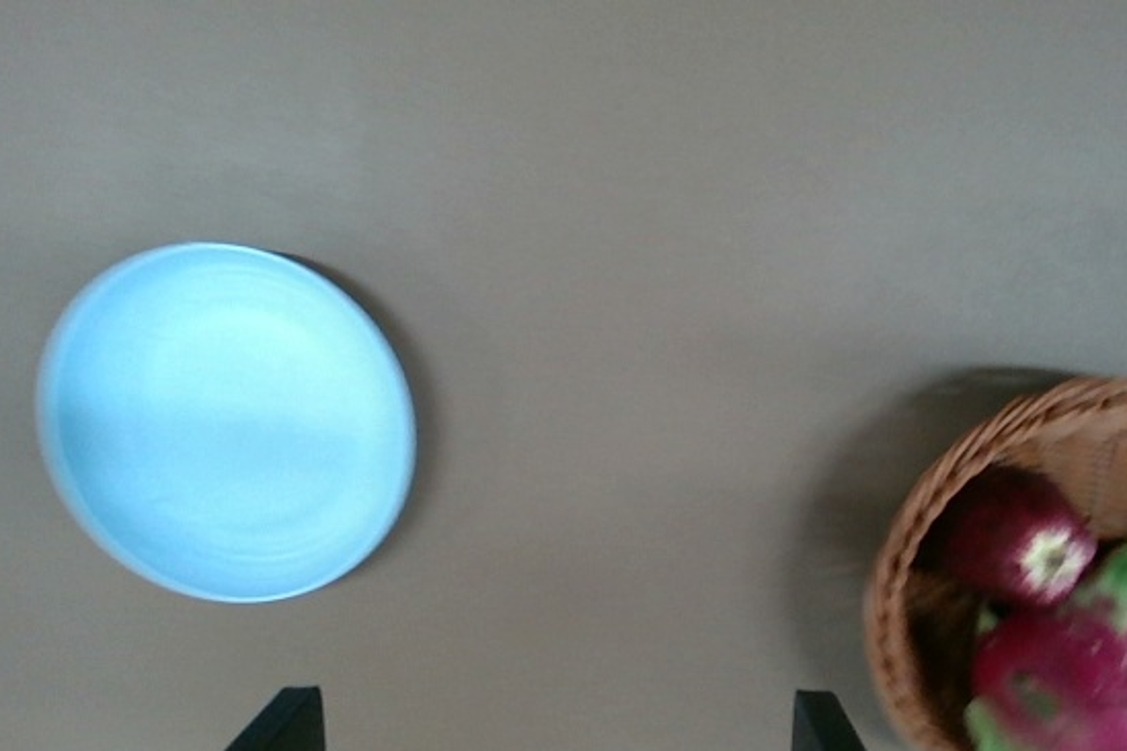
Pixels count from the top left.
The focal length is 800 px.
If the basket at pixel (1101,462) gets towed away from the middle of the image, which side goes first, right or left?
a) right b) left

a

Starting at the middle of the photo, does the path to the blue plate at pixel (224,407) head away from or towards the left border?
a) away from b) towards

b

